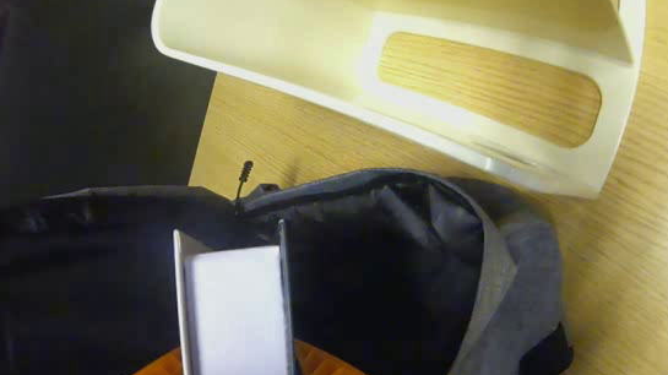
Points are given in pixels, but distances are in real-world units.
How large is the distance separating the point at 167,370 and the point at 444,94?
256 millimetres

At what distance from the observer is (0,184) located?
1.255ft

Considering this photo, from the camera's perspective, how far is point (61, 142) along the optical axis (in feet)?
1.40

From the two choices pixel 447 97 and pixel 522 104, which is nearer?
pixel 522 104

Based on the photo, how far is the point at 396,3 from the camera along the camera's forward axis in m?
0.27

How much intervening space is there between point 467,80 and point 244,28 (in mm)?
163

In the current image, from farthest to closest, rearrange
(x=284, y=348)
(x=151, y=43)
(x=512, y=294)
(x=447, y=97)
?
1. (x=151, y=43)
2. (x=447, y=97)
3. (x=512, y=294)
4. (x=284, y=348)

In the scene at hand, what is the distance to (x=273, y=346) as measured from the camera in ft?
0.36

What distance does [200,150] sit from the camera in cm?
59.2

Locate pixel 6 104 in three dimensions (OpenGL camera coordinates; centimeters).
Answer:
(-38.8, 11.9, -34.3)

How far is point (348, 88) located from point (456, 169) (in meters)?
0.12

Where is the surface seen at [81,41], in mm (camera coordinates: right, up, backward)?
(-301, 213, -380)

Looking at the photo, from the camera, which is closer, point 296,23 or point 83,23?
point 296,23

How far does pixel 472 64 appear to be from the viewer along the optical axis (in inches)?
9.99

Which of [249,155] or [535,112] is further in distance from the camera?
[249,155]

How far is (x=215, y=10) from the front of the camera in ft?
0.77

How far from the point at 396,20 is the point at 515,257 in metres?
0.23

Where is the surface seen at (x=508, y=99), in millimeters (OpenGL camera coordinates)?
(118, 62, -236)

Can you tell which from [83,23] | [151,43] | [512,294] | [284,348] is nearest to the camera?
[284,348]

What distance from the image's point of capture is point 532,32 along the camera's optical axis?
0.695ft

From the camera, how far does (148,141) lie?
0.53 metres

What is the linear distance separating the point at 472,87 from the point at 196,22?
19.5 centimetres

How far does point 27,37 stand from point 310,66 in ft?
1.14
